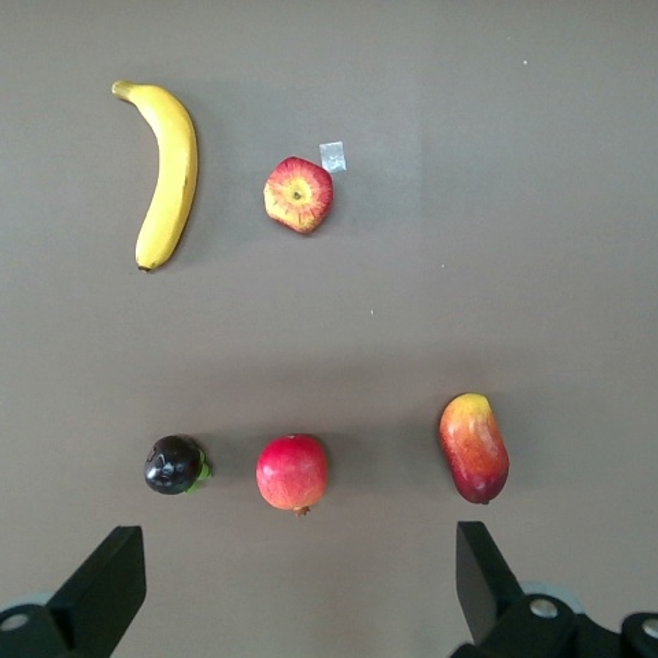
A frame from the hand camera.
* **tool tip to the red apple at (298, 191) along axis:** 367 mm
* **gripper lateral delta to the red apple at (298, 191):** left 28 mm
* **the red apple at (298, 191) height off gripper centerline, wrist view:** up 170 mm
